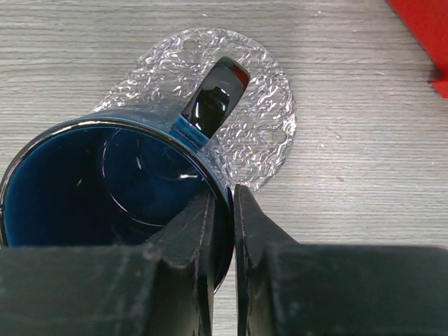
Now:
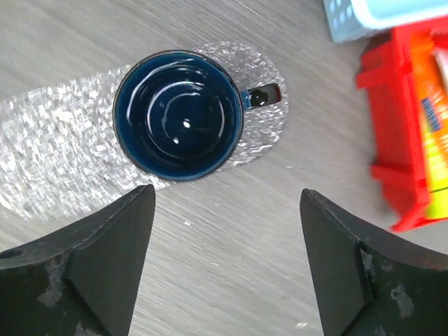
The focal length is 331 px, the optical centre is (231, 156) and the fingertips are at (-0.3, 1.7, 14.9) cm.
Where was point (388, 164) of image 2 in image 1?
out of view
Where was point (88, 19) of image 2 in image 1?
out of view
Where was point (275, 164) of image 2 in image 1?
[306, 152]
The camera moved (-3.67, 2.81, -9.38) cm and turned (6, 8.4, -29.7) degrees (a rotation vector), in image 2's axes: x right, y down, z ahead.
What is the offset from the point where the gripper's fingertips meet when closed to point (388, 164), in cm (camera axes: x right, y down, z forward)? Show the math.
Match in image 1: out of view, so can't triangulate
Estimated depth ≈ 30.5 cm
Right of the camera = (x − centre x) × depth / focal length = (388 − 231) × 30.5 / 331 = 14.5 cm
Down from the camera = (y − centre y) × depth / focal length = (164 − 156) × 30.5 / 331 = 0.7 cm
From the fingertips = (right, down, depth) − fingertips = (14.5, 0.7, 30.5) − (-0.3, 1.7, 14.9) = (14.8, -1.0, 15.6) cm
If I closed now, would that point be between the fingertips? no
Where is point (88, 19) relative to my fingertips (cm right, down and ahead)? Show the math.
Match in image 1: out of view, so can't triangulate
Estimated depth ≈ 29.7 cm
Right of the camera ≈ -13.0 cm
Down from the camera ≈ -12.4 cm
From the fingertips = (right, down, depth) − fingertips = (-13.0, -12.4, 29.7) − (-0.3, 1.7, 14.9) = (-12.7, -14.1, 14.8) cm
If I closed now, would that point be between the fingertips? no
